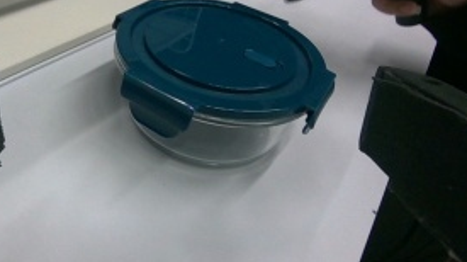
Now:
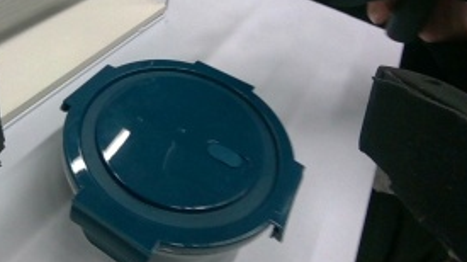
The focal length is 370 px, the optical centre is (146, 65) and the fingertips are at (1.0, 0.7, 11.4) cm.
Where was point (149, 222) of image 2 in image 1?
[192, 92]
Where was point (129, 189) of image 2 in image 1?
[174, 72]
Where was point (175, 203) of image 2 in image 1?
[215, 83]
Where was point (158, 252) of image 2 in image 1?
[199, 117]
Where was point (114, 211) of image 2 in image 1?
[161, 82]
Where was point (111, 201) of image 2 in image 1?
[158, 76]
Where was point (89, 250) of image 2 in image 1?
[135, 141]
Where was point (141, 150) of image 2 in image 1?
[184, 49]
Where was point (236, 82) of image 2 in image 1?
[272, 17]
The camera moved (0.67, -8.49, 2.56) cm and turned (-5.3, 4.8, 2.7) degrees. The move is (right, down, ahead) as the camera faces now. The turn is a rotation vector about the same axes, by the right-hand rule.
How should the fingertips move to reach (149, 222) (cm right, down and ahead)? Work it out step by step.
In image 1: (192, 92)
Lens distortion: small
Corrected for the turn = (192, 92) rotated by (5.3, -4.8, -2.7) degrees = (161, 56)
Disparity in y = 56 − 222 = -166 px
Pixels from centre = 56 − 65 = -9 px
Depth = (focal length × move down − pixels from centre × move ahead) / disparity = (370 × (-8.49) − (-9) × 2.56) / (-166) = (-3141.3 − (-23.04)) / (-166) = -3118.26 / (-166) = 18.8 cm
Right of the camera = (x − centre x) × depth / focal length = (149 − 146) × 18.8 / 370 = 0.2 cm
Down from the camera = (y − centre y) × depth / focal length = (222 − 65) × 18.8 / 370 = 8.0 cm
Offset = (right, down, depth) − fingertips = (0.2, 8.0, 18.8) − (1.0, 0.7, 11.4) = (-0.8, 7.3, 7.4) cm
Would the fingertips close on that exact spot? no
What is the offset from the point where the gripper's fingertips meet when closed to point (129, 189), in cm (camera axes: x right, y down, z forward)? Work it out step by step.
In image 1: (174, 72)
Lens distortion: small
Corrected for the turn = (174, 72) rotated by (5.3, -4.8, -2.7) degrees = (142, 37)
Disparity in y = 37 − 189 = -152 px
Pixels from centre = 37 − 65 = -28 px
Depth = (focal length × move down − pixels from centre × move ahead) / disparity = (370 × (-8.49) − (-28) × 2.56) / (-152) = (-3141.3 − (-71.68)) / (-152) = -3069.62 / (-152) = 20.2 cm
Right of the camera = (x − centre x) × depth / focal length = (129 − 146) × 20.2 / 370 = -0.9 cm
Down from the camera = (y − centre y) × depth / focal length = (189 − 65) × 20.2 / 370 = 6.8 cm
Offset = (right, down, depth) − fingertips = (-0.9, 6.8, 20.2) − (1.0, 0.7, 11.4) = (-1.9, 6.1, 8.8) cm
Would the fingertips close on that exact spot? no
